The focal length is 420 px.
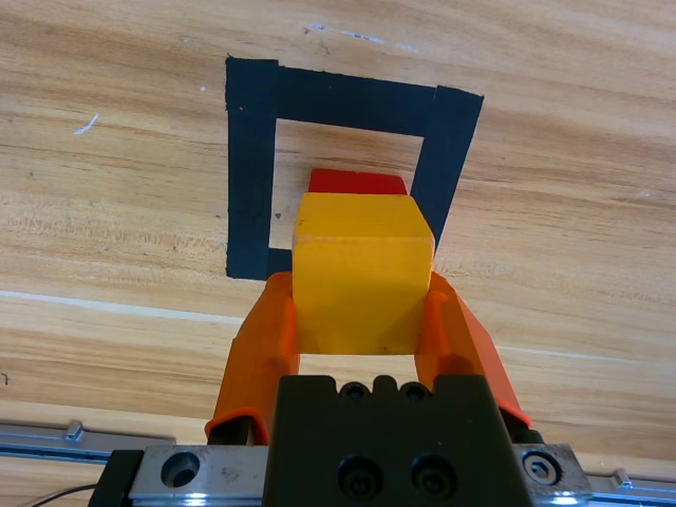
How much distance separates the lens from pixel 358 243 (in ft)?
0.38

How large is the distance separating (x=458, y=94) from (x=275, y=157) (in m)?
0.08

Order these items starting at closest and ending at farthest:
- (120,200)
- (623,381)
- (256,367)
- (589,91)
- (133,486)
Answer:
(133,486)
(256,367)
(589,91)
(120,200)
(623,381)

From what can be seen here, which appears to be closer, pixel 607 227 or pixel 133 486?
pixel 133 486

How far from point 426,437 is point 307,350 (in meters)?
0.07

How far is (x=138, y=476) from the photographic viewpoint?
77mm

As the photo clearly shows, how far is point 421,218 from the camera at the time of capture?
0.423ft

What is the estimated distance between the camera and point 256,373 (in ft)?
0.32

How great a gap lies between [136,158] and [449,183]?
13.9 cm

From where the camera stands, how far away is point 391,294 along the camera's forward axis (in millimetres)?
124

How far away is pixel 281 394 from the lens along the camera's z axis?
0.257ft

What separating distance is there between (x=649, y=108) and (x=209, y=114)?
180 millimetres

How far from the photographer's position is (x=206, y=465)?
0.08 metres

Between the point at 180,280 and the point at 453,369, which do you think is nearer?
the point at 453,369

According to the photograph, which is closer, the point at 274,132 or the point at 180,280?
the point at 274,132

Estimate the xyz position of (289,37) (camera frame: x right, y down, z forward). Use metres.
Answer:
(-0.018, -0.085, 0.155)

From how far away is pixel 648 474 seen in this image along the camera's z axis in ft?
1.01

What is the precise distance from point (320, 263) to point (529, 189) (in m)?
0.12

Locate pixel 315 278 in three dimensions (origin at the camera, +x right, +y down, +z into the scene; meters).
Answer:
(-0.007, 0.005, 0.121)

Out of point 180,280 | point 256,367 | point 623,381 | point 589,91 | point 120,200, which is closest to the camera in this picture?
point 256,367

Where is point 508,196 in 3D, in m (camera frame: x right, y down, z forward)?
(0.078, -0.030, 0.189)

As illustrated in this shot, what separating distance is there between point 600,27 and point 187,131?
0.543ft

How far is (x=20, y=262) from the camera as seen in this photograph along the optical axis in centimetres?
20.9
